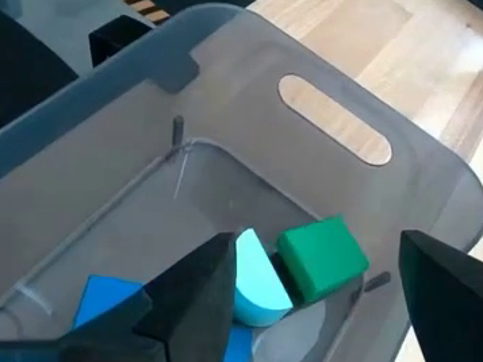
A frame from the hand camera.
To center the green cube at (322, 255) on the tool axis, the gripper moves 1.0cm right and 4.5cm down.
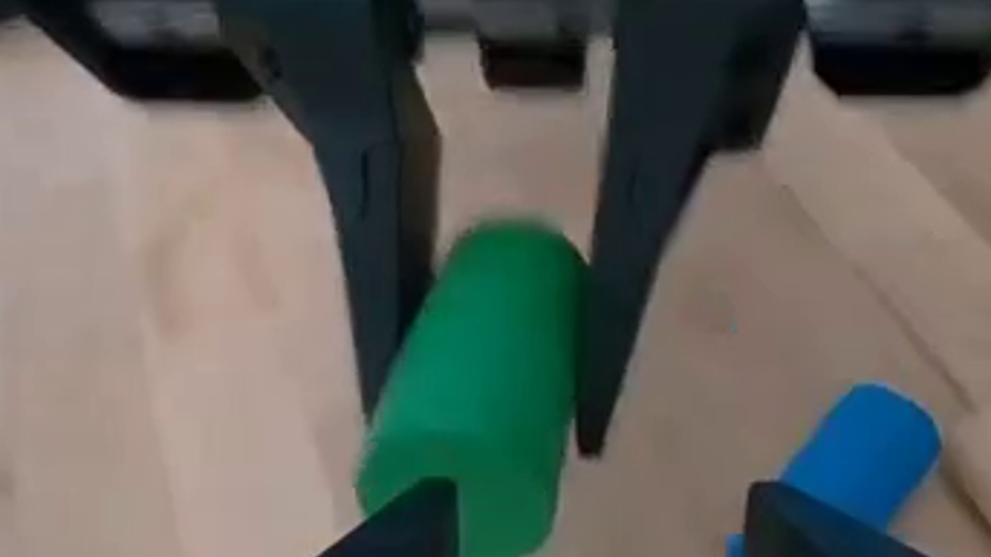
To center the cylinder on the tool axis, the gripper moves 1.7cm left and 0.6cm up.
